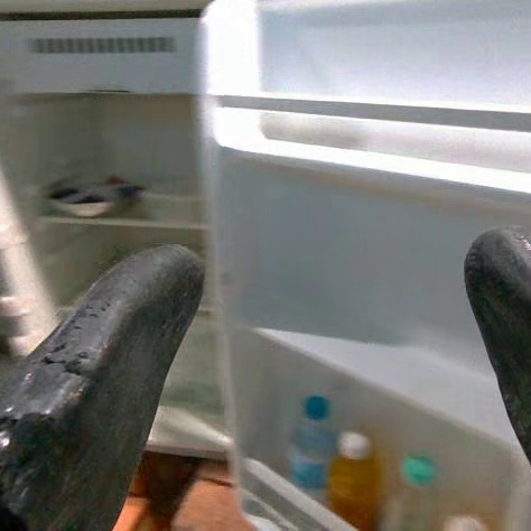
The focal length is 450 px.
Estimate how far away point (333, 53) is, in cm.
41.7
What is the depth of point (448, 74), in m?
0.358
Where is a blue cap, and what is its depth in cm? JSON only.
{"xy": [317, 408], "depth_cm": 55.5}
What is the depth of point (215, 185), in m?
0.465
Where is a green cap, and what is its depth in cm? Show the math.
Position in the image: (416, 472)
Edges: (402, 471), (434, 471)
Apparent size = 434 − 402 = 32 px
Real size ≈ 3.3 cm
Depth = focal length × real size ÷ apparent size = 450 × 3.3 ÷ 32 = 46.4 cm
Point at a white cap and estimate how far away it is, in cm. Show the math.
Position in the image: (354, 445)
Edges: (338, 445), (371, 445)
Apparent size = 371 − 338 = 33 px
Real size ≈ 4.1 cm
Depth = focal length × real size ÷ apparent size = 450 × 4.1 ÷ 33 = 55.9 cm
